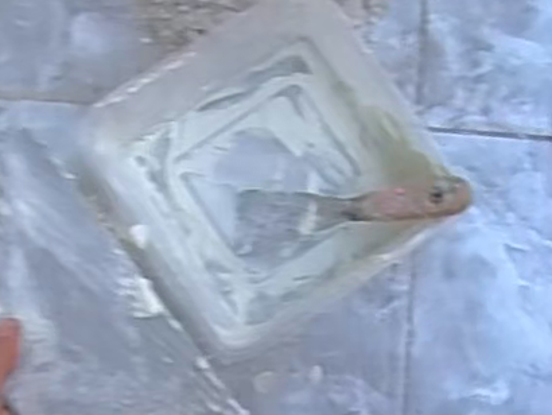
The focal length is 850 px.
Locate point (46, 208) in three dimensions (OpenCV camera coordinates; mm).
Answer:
(-115, 0, 441)

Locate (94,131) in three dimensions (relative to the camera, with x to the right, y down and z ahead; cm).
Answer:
(-12.1, -5.1, 58.2)

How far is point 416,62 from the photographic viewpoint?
62.9 cm

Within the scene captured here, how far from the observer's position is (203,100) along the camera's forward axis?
632 mm

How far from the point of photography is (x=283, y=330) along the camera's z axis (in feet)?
1.975

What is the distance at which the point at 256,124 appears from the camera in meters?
0.628

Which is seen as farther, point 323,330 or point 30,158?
point 323,330

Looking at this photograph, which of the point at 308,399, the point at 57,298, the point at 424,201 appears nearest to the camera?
the point at 57,298

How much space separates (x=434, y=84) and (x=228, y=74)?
154 mm

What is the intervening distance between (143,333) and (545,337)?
1.017ft

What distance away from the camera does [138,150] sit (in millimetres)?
628

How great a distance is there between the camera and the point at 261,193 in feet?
2.022

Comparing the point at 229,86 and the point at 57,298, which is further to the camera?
the point at 229,86

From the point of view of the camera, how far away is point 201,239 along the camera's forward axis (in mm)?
618

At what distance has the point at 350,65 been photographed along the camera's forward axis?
0.622 m

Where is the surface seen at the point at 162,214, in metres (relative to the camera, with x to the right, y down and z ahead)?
(-0.081, 0.005, 0.621)

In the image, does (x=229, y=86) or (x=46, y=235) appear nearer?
(x=46, y=235)

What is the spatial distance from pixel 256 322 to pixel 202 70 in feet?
0.616

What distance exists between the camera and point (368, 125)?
617 mm

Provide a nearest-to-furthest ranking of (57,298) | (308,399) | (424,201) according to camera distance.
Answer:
(57,298), (424,201), (308,399)

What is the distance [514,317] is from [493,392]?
56 mm

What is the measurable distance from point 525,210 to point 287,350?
202 millimetres

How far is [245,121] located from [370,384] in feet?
0.694
